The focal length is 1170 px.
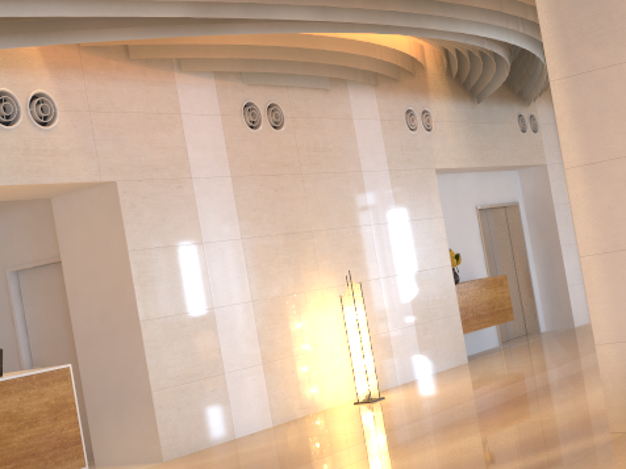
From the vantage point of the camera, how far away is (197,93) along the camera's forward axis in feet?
38.8

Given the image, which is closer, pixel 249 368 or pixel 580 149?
pixel 580 149

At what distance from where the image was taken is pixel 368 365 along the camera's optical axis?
41.4 feet

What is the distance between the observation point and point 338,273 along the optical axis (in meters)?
13.3

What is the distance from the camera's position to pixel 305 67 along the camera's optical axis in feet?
42.5

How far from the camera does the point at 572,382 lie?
11207 mm

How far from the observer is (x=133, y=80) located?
36.5 ft

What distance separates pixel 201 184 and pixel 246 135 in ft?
3.16

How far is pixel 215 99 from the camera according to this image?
12027 mm

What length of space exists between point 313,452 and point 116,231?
2.82 metres

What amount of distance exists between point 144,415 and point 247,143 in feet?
10.5

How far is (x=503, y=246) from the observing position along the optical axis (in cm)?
1813

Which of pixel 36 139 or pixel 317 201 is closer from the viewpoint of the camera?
pixel 36 139

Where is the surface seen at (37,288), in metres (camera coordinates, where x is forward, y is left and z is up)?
(11.93, 2.78, -0.55)

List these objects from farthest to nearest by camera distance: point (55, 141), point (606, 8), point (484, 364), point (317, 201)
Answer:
1. point (484, 364)
2. point (317, 201)
3. point (55, 141)
4. point (606, 8)

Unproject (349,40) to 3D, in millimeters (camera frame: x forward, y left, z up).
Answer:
(13018, -406, 2165)

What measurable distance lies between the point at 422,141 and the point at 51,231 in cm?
555

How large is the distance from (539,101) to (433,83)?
3291mm

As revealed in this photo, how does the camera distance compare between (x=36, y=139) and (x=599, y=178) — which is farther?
(x=36, y=139)

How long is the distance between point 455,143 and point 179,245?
5.84 m

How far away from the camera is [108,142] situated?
10738 millimetres

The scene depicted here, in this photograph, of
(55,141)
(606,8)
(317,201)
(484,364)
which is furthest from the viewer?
(484,364)

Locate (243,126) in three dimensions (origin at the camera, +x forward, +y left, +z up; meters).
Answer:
(12.33, 0.72, 1.13)
